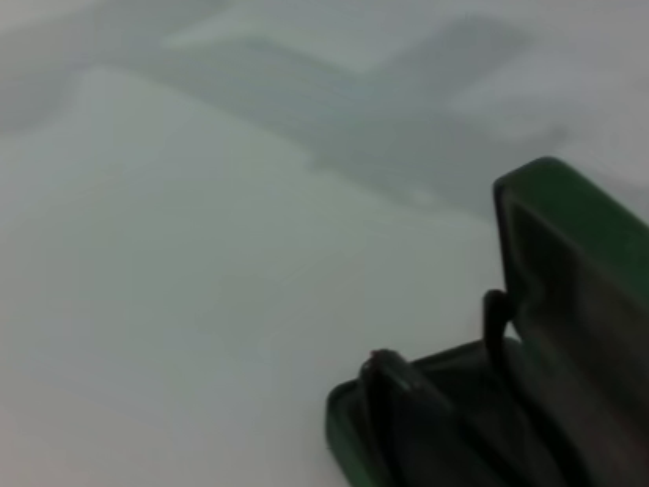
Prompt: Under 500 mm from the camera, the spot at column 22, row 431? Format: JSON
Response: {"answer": true}

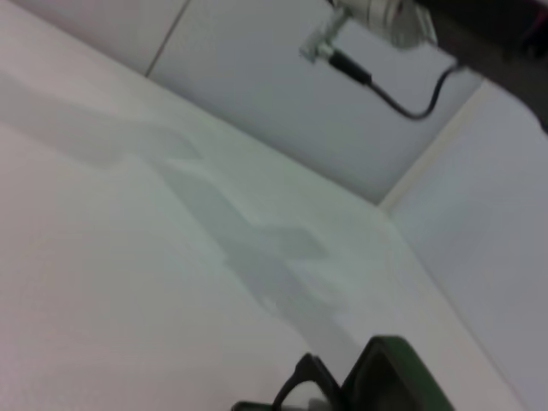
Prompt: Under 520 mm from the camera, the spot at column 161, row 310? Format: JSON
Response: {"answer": true}

